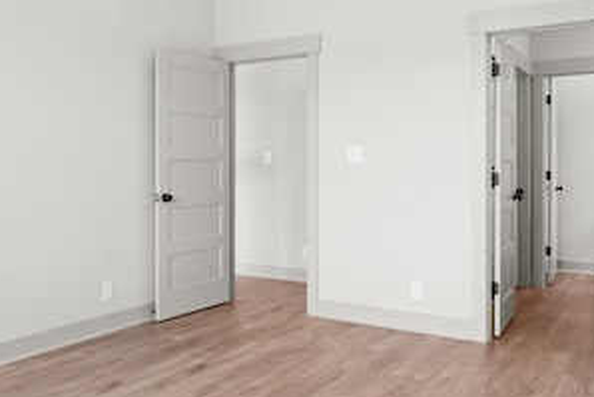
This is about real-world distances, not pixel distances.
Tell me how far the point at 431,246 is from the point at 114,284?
7.63 ft

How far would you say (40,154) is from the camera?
3.92 metres

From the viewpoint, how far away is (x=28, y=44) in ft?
12.5

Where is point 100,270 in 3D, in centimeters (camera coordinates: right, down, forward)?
(-142, 51, 437)

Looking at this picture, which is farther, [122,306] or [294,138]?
[294,138]

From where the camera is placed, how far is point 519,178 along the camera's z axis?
596cm

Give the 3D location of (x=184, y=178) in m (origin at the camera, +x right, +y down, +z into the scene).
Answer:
(-0.92, -0.17, 4.91)

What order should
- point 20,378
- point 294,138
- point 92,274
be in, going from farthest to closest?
point 294,138, point 92,274, point 20,378

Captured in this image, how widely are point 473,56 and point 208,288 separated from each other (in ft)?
9.16

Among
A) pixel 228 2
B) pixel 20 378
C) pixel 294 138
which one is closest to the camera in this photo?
pixel 20 378

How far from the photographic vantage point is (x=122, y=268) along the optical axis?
454cm

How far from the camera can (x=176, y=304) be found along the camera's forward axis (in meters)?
4.86

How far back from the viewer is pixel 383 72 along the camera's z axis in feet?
15.0

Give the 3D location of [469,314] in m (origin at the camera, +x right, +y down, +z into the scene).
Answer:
(1.18, 0.79, 4.31)

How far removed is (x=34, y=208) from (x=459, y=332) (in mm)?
2982

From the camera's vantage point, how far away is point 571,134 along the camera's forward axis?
7.25 meters

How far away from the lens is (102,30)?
4310mm

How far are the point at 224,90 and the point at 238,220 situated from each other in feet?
6.55

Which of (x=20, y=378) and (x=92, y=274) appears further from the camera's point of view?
(x=92, y=274)

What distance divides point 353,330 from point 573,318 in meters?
1.81

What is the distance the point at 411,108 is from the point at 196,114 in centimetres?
173

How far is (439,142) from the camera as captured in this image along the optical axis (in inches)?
172

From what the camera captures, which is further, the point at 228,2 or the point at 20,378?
the point at 228,2
